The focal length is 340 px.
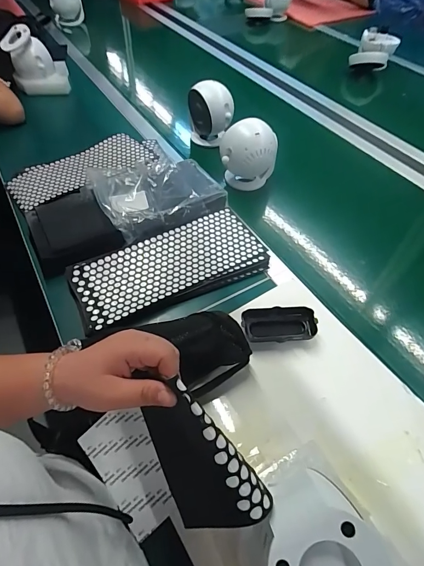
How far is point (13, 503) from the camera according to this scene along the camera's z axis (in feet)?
0.642

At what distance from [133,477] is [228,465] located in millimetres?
198

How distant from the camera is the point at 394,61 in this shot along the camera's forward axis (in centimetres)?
112.5

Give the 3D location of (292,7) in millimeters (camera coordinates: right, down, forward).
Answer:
(367, -1250, 1553)

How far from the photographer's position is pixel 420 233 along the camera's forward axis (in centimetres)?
86.5

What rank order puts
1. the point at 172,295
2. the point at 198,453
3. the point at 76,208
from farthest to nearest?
the point at 76,208
the point at 172,295
the point at 198,453

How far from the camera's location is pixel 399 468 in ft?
1.352

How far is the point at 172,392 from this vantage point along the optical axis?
262mm

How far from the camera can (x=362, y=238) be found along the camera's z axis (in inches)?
40.29

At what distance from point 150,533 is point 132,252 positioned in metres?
0.404

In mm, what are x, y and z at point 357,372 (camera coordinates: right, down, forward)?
(210, 128, 492)

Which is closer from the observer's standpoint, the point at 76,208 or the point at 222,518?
the point at 222,518

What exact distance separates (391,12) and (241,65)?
1699 millimetres

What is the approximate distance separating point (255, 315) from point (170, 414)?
28.4cm

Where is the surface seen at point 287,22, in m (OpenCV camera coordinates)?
(0.324, -1.109, 1.459)

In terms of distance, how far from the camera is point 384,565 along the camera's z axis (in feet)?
0.835

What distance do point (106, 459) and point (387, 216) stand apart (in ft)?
2.910

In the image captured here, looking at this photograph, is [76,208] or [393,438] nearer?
[393,438]

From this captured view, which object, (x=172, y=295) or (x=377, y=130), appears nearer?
(x=172, y=295)

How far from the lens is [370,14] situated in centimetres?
149.1

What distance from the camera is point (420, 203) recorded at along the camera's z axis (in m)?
0.834

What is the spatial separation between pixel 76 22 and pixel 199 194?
4.222 feet

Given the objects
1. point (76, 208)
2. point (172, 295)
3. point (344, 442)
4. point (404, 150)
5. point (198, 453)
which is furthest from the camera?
point (404, 150)
